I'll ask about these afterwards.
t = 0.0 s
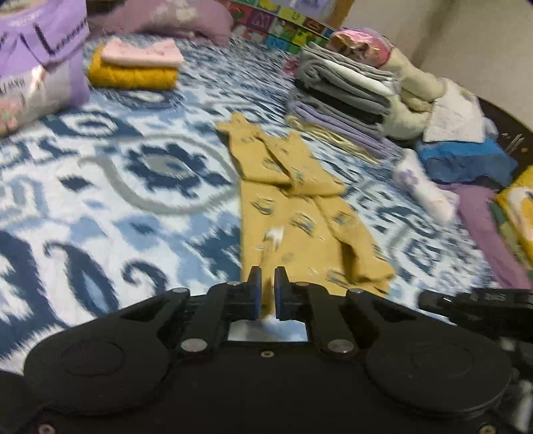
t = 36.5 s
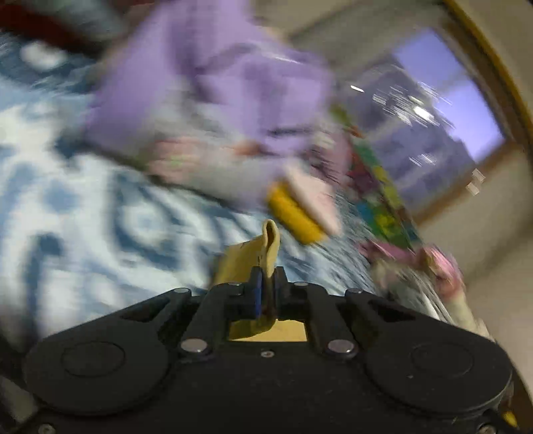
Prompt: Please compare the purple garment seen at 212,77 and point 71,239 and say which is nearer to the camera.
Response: Point 71,239

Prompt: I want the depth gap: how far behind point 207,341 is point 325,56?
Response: Approx. 1.381 meters

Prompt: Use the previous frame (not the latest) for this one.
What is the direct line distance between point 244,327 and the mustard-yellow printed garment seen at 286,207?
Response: Approx. 0.147 meters

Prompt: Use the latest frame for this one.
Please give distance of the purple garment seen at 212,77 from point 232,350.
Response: Approx. 0.189 meters

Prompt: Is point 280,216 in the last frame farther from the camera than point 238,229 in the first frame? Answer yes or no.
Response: Yes

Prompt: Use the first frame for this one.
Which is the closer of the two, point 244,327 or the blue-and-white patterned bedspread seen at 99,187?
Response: Point 244,327

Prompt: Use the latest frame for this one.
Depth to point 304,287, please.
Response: Approx. 0.100 meters

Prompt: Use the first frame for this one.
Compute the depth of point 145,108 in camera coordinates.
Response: Approx. 0.329 meters

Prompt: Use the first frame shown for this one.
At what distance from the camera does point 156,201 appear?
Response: Approx. 0.215 meters

